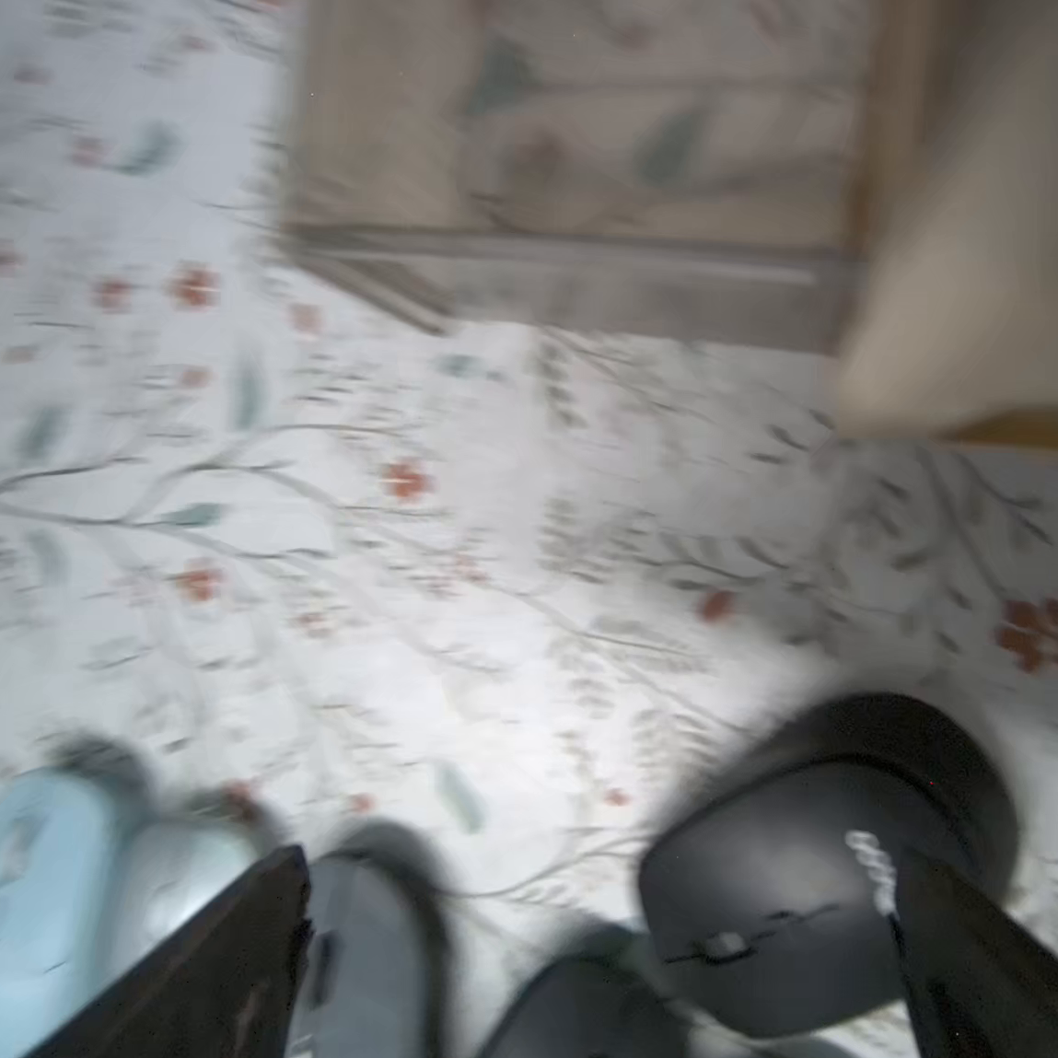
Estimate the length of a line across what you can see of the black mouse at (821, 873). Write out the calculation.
True span ≈ 9.4 cm
Endpoints: (697, 1003), (961, 729)
Apparent span = √((961 − 697)² + (1003 − 729)²) = 380 px
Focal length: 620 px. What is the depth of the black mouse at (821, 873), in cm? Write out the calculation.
Distance = focal length × true span ÷ apparent span = 620 × 9.4 ÷ 380 = 15.3 cm
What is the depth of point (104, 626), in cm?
23.0
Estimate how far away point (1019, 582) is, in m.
0.16
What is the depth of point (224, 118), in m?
0.21
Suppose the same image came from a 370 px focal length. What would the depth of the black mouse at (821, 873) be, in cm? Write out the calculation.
Distance = focal length × true span ÷ apparent span = 370 × 9.4 ÷ 380 = 9.2 cm
